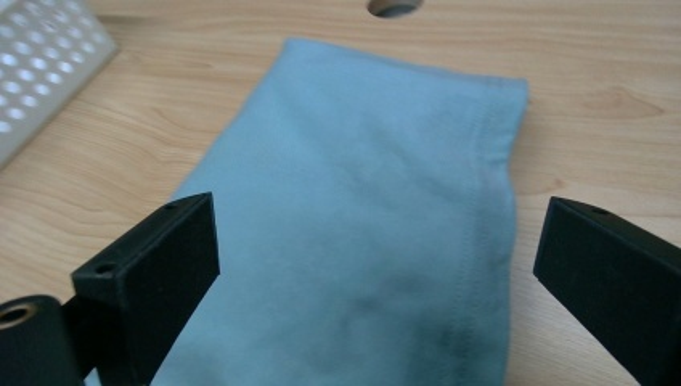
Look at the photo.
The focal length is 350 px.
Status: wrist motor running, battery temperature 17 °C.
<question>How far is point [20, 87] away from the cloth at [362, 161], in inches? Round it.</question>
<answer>12 in</answer>
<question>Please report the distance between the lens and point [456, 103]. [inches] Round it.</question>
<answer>7 in</answer>
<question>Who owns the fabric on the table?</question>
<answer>The photo can't tell me who owns it.</answer>
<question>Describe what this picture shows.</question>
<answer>A blue-green piece of fabric lies on a light wood-grain surface between two dark gripper fingers, with part of a pale perforated object in the top left corner.</answer>
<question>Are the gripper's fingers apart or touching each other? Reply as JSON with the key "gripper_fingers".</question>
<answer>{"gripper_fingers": "apart"}</answer>
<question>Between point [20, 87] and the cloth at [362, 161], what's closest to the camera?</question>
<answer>the cloth at [362, 161]</answer>
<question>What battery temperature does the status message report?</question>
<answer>17 °C</answer>
